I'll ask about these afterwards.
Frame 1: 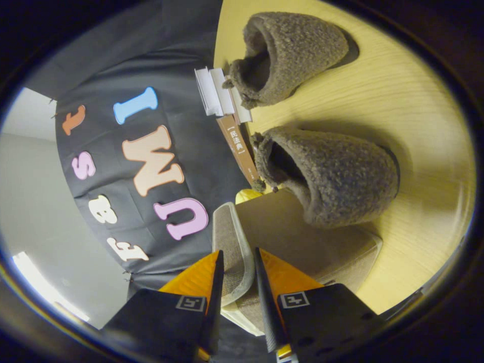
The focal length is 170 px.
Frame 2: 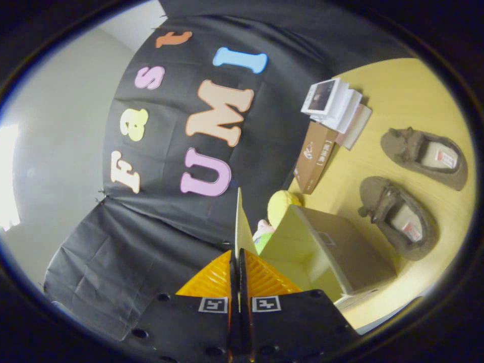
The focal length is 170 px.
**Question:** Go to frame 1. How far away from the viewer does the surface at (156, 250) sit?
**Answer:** Measured from the camera, the surface at (156, 250) is 37.7 inches away.

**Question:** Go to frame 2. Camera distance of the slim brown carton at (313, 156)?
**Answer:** From the lens, the slim brown carton at (313, 156) is about 21.1 inches away.

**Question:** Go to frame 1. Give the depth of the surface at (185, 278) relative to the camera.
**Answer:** The camera is separated from the surface at (185, 278) by 3.3 inches.

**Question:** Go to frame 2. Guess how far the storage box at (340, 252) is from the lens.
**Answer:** The distance from the camera to the storage box at (340, 252) comes out to 7.7 inches.

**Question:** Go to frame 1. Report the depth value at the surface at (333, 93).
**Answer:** From where the picture was taken, the surface at (333, 93) is about 5.0 inches away.

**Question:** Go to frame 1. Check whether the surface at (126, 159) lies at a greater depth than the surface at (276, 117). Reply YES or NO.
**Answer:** YES

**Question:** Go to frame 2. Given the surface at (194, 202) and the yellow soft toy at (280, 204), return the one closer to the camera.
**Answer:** In the depth comparison of the surface at (194, 202) and the yellow soft toy at (280, 204), the closer one is the yellow soft toy at (280, 204).

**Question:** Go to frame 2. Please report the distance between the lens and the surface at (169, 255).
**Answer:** The surface at (169, 255) lies at roughly 33.3 inches from the camera.

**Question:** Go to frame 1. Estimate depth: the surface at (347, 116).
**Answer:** Seen from the camera, the surface at (347, 116) lies at a depth of 5.0 inches.

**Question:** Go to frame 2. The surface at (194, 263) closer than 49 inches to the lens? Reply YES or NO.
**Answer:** YES

